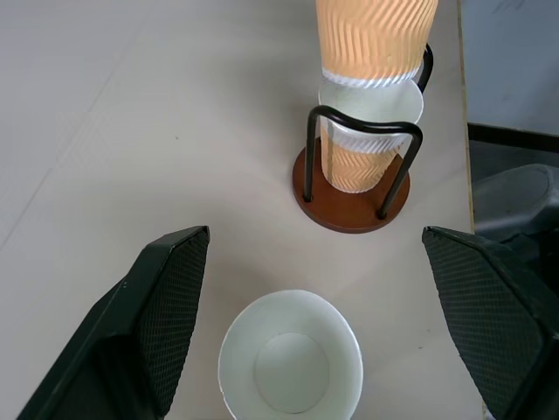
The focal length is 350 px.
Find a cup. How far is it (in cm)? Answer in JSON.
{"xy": [373, 39], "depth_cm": 17.1}
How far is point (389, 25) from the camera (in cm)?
16.3
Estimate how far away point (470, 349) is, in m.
0.080
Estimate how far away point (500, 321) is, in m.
0.069
